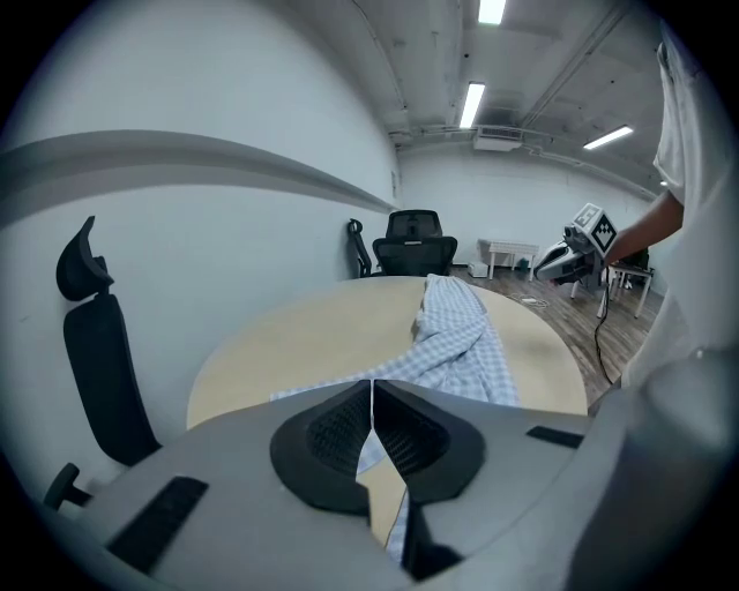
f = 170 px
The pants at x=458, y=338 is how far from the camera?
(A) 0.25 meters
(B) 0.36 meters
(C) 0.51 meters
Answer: (B) 0.36 meters
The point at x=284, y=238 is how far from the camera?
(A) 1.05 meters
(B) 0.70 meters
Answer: (A) 1.05 meters
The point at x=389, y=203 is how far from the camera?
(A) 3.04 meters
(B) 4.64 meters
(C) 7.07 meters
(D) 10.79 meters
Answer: (A) 3.04 meters
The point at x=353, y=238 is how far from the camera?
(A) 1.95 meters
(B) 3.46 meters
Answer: (A) 1.95 meters
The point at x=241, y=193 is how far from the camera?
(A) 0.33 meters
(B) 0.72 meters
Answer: (B) 0.72 meters
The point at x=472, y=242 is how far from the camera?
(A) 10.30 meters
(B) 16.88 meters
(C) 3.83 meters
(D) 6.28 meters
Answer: (C) 3.83 meters
